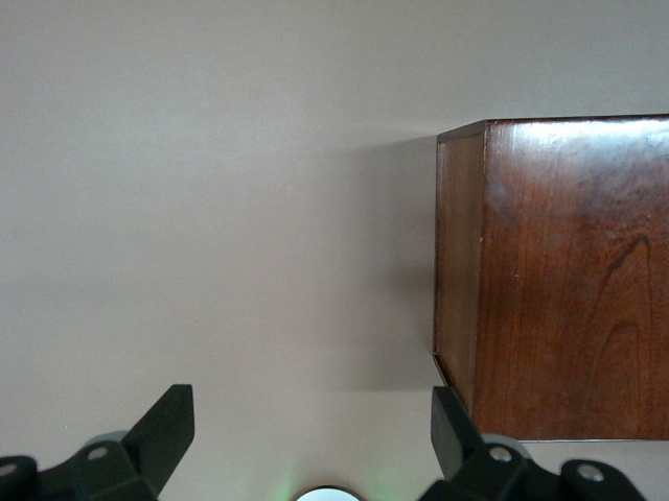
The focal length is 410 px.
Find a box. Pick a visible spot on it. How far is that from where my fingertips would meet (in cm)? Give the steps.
Where the fingertips would meet: pixel (312, 408), depth ≈ 16.4 cm
Box: pixel (564, 276), depth ≈ 40.3 cm
Ahead = object depth − fingertip depth = 40.3 − 16.4 = 23.9 cm
Right of the fingertips ≈ 23.8 cm
Down from the fingertips ≈ -4.1 cm
Distance = √(ahead² + right² + down²) = √(23.9² + 23.8² + (-4.1)²) = 34.0 cm
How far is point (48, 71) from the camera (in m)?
0.576
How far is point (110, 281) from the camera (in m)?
0.641
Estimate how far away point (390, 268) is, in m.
0.625
